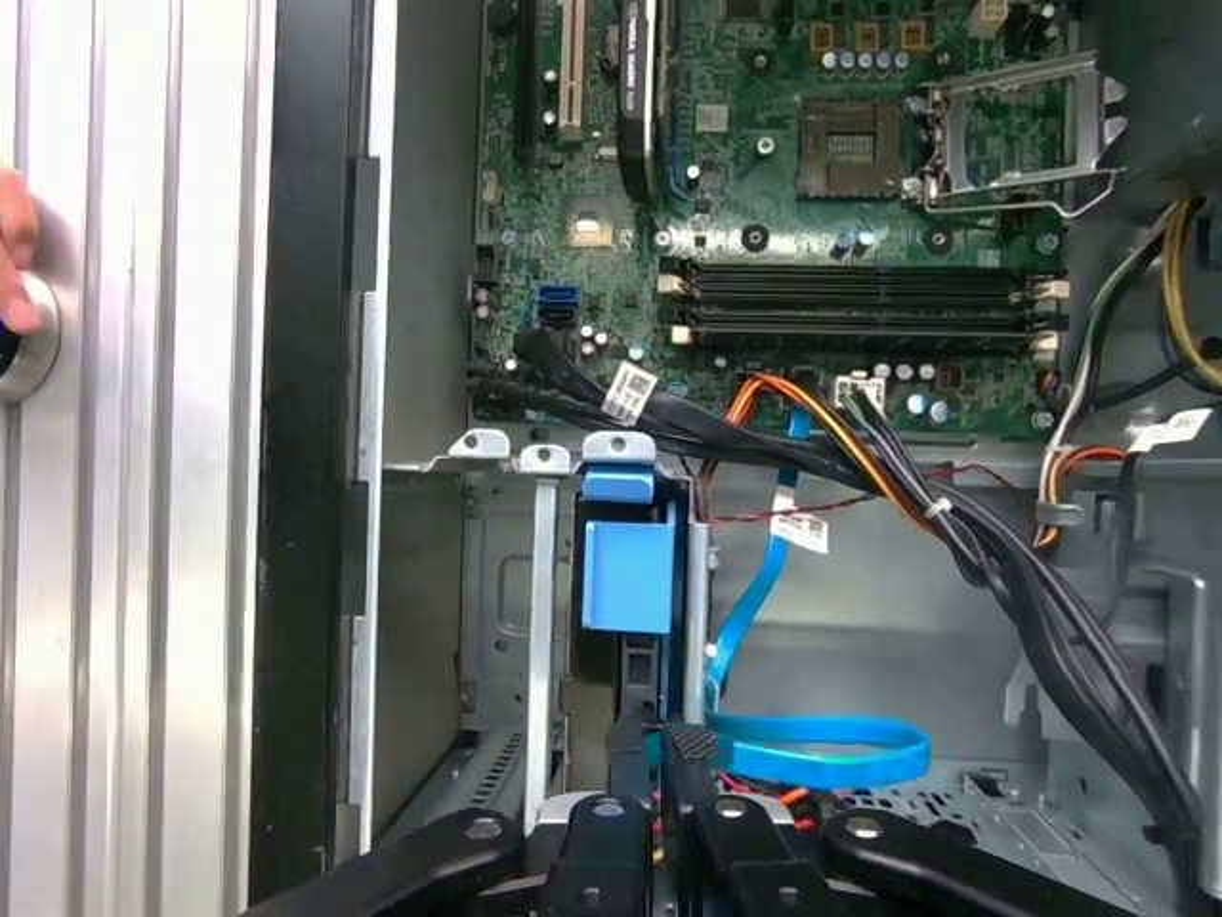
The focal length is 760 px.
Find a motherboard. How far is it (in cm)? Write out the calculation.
Pixel: (802, 191)
Opposite edges: (478, 199), (1062, 221)
Size in pixels = √((1062 - 478)² + (221 - 199)²) = 584 px
Physical size ≈ 24.2 cm
Distance = focal length × physical size / size in pixels = 760 × 24.2 / 584 = 31.5 cm
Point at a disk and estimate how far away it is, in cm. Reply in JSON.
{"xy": [629, 575], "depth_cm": 18.1}
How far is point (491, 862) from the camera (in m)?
0.101
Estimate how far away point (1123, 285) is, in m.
0.295
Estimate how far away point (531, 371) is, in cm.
31.0
